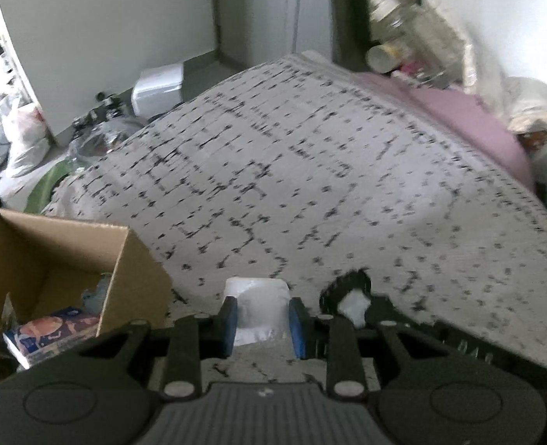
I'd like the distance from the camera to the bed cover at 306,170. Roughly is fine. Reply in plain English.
The bed cover at 306,170 sits about 30 cm away.
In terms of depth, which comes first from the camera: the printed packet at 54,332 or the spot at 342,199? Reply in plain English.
The printed packet at 54,332 is the nearer one.
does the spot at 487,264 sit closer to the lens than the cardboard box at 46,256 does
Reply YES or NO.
NO
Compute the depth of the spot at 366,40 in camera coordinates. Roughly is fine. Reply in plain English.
About 49 cm.
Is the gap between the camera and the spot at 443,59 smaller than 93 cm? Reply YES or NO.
YES
